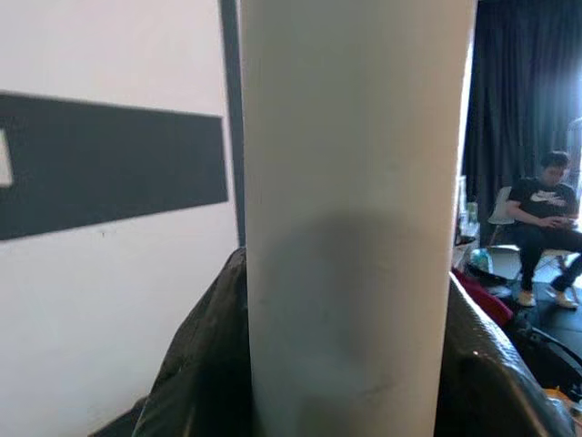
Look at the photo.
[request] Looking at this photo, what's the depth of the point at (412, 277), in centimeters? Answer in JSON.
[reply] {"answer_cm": 5.6}
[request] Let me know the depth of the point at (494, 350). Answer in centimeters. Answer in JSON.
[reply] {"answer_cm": 6.2}
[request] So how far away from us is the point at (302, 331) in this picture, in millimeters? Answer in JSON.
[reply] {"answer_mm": 57}
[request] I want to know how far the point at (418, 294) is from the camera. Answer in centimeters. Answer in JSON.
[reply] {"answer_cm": 5.7}
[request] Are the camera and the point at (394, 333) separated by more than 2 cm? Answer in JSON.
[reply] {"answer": true}
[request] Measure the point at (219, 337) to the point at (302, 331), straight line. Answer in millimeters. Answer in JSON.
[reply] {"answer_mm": 15}
